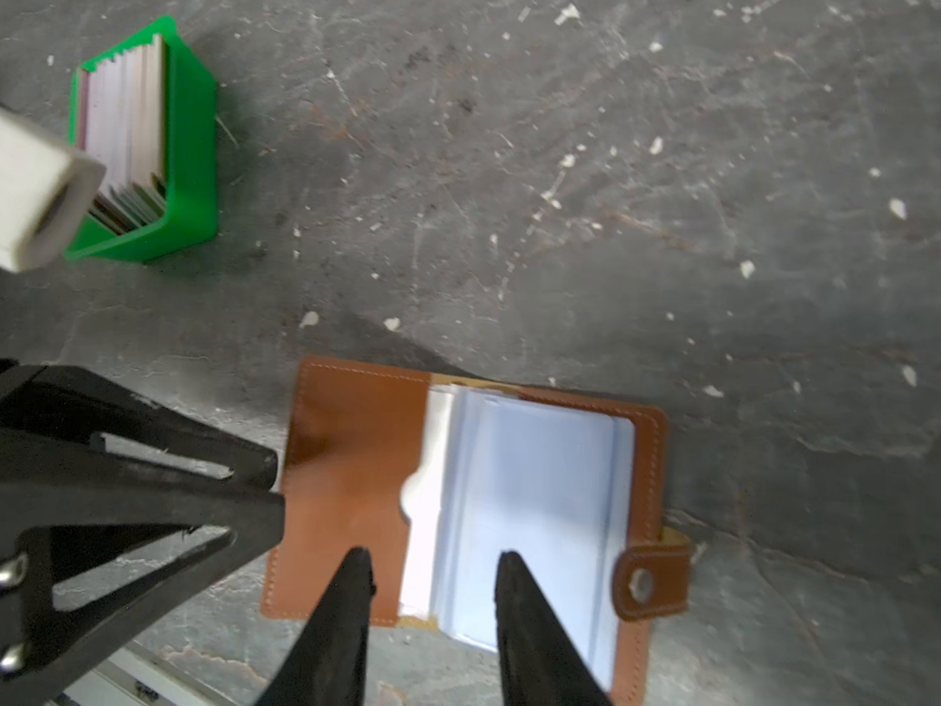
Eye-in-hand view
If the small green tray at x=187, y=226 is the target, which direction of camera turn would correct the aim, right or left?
left
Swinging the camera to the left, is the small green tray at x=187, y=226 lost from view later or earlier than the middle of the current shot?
later
